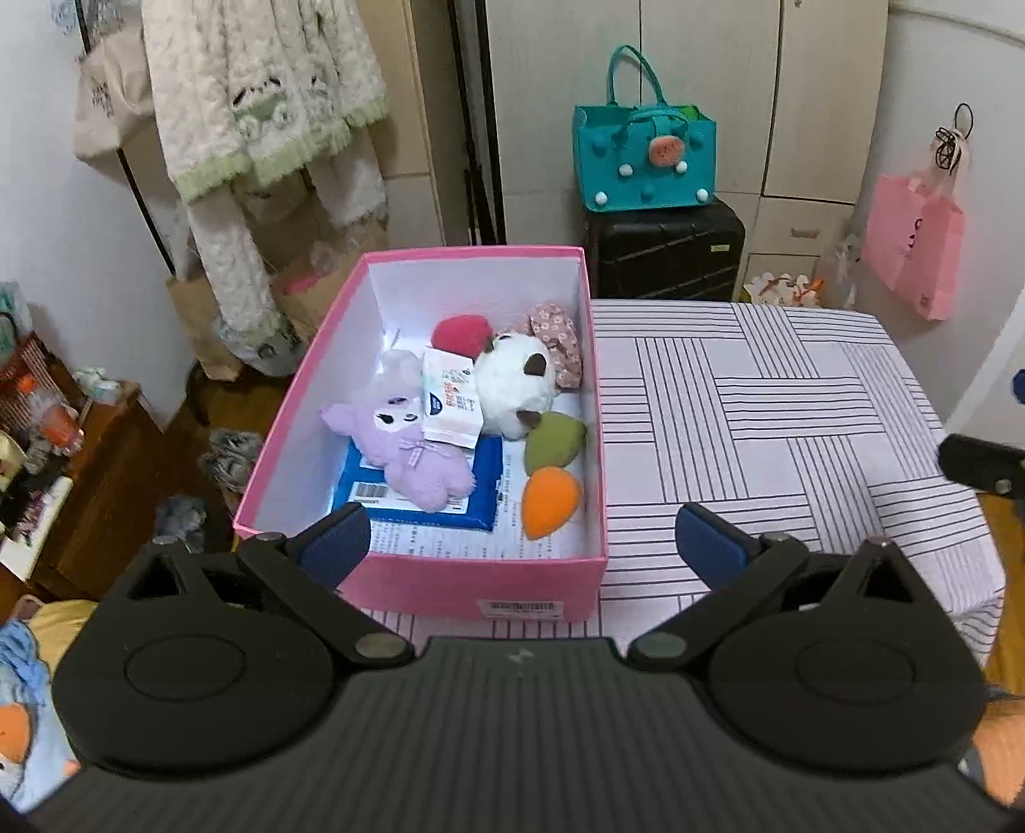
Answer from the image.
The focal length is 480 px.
If I crop a thin strip at a time from the left side, which of the blue packet at <360, 481> or the orange sponge at <553, 490> stays in the picture longer?
the orange sponge
Pick the item nearer the photo's left edge: the blue packet at <360, 481> or the orange sponge at <553, 490>?
the blue packet
